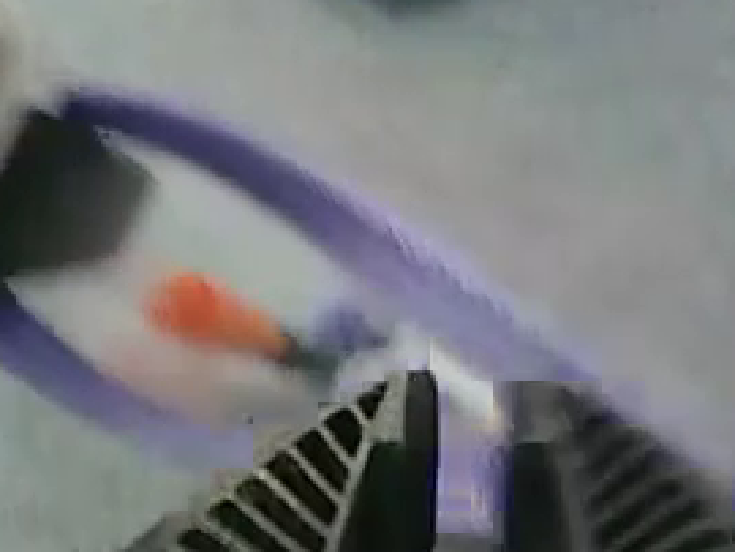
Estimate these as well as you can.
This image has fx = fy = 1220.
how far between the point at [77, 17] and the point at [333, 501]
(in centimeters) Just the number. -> 46.8
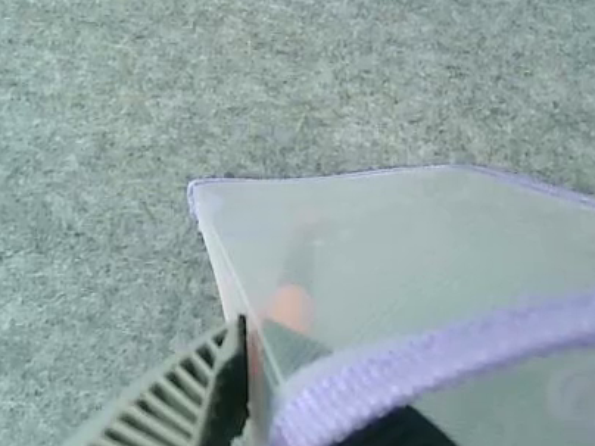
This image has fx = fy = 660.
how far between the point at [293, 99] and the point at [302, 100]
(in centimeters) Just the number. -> 0.4
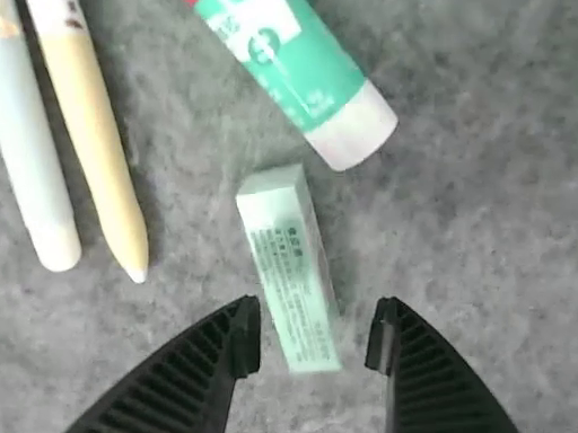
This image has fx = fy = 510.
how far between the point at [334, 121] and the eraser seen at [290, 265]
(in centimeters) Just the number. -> 4.2
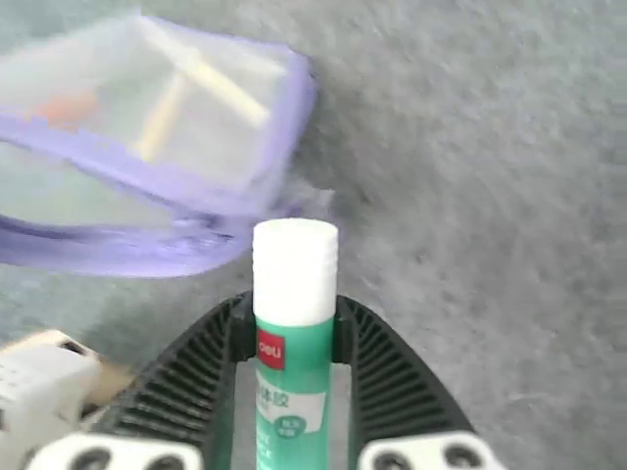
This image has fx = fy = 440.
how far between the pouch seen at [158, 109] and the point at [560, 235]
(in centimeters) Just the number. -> 28.0
